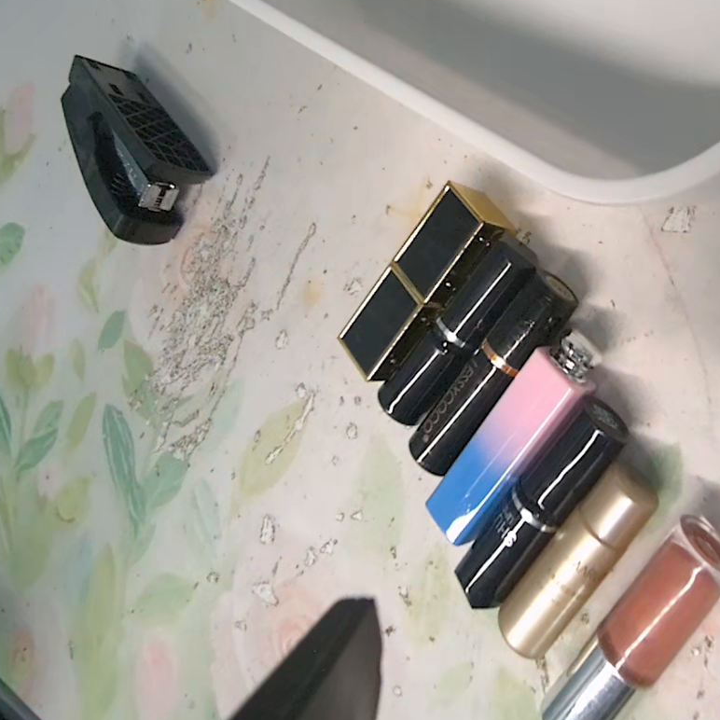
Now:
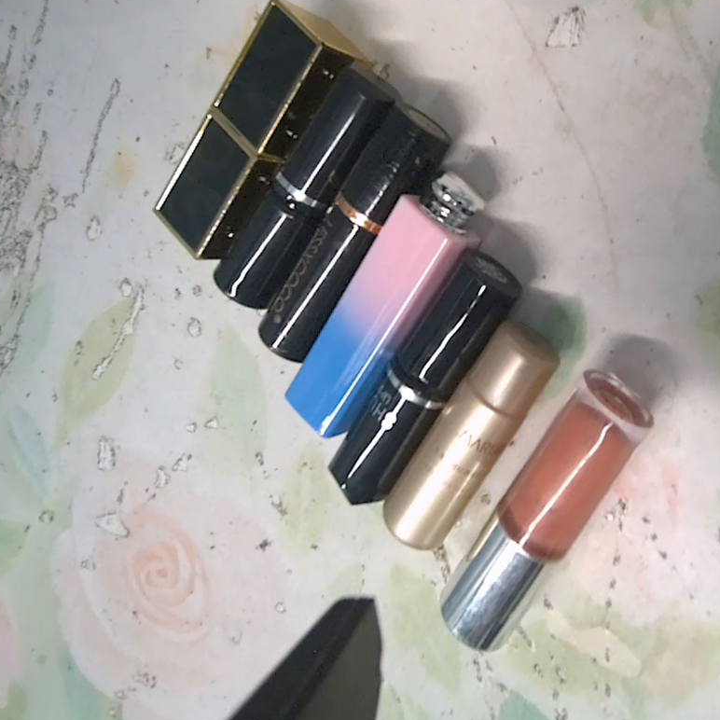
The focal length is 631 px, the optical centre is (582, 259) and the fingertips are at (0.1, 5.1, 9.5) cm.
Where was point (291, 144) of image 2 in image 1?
[450, 295]
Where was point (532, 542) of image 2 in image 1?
[626, 667]
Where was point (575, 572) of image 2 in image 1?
[662, 700]
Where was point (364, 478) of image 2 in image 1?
[483, 586]
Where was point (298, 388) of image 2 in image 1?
[436, 498]
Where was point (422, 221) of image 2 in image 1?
[551, 371]
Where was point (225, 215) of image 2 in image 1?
[393, 348]
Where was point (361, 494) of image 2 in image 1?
[480, 600]
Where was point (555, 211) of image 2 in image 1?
[662, 369]
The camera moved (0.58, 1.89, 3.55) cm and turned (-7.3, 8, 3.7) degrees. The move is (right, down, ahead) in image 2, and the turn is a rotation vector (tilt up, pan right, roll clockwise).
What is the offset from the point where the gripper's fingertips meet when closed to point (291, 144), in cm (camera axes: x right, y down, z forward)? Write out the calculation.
Same point in image 1: (450, 295)
Lens distortion: small, but non-square pixels can throw off triangulation
Estimated depth ≈ 18.8 cm
Right of the camera ≈ -8.7 cm
Down from the camera ≈ -3.2 cm
Offset = (right, down, depth) − fingertips = (-8.7, -3.2, 18.8) − (0.1, 5.1, 9.5) = (-8.8, -8.3, 9.3) cm
Between the fingers? no
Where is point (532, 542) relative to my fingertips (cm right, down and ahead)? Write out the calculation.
Same point in image 1: (626, 667)
Lens distortion: small
Without the rotation = (626, 667) rotated by (7.3, -8, -3.7) degrees = (560, 560)
Disparity in x = 560 − 532 = 28 px
Pixels from centre = 560 − 582 = -22 px
Depth = (focal length × move right − pixels from centre × move ahead) / disparity = (631 × 0.58 − (-22) × 3.55) / 28 = (365.98 − (-78.1)) / 28 = 444.08 / 28 = 15.9 cm
Right of the camera ≈ -1.3 cm
Down from the camera ≈ 6.6 cm
Offset = (right, down, depth) − fingertips = (-1.3, 6.6, 15.9) − (0.1, 5.1, 9.5) = (-1.4, 1.5, 6.4) cm
Between the fingers? no
